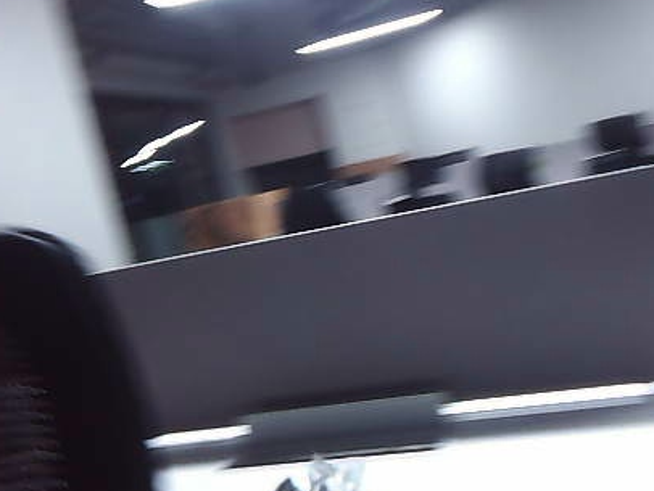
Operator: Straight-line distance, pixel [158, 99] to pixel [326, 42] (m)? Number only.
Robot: 1.44
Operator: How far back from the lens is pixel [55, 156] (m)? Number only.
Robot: 3.91
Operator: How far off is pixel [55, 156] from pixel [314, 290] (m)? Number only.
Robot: 3.04
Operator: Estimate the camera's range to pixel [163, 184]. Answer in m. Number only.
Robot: 5.53
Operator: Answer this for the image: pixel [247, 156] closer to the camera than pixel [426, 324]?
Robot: No
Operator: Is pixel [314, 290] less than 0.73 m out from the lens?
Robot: No
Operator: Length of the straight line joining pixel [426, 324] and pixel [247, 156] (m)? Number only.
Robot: 5.10
